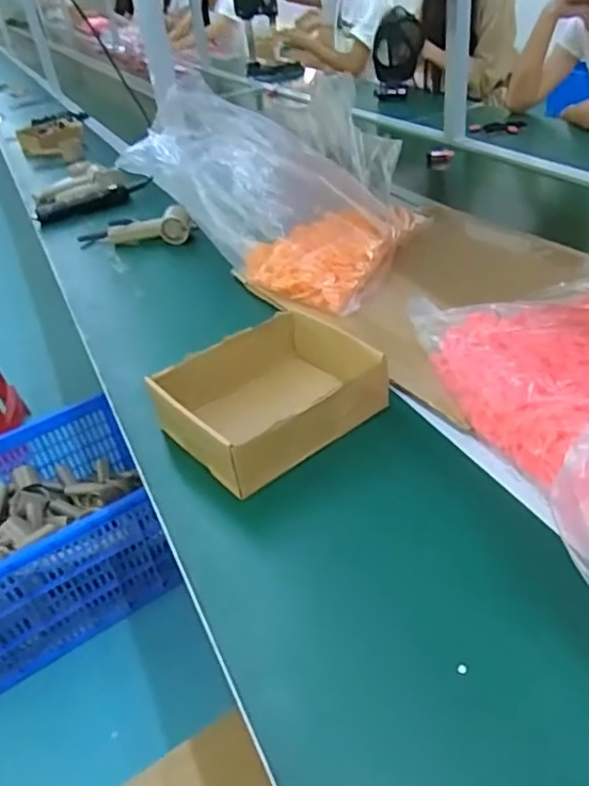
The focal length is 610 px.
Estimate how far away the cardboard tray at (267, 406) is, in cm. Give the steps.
Opposite edges: (180, 447), (353, 336)
True span ≈ 23.2 cm
Apparent span = √((353 − 180)² + (447 − 336)²) = 206 px
Depth = focal length × true span / apparent span = 610 × 23.2 / 206 = 68.7 cm
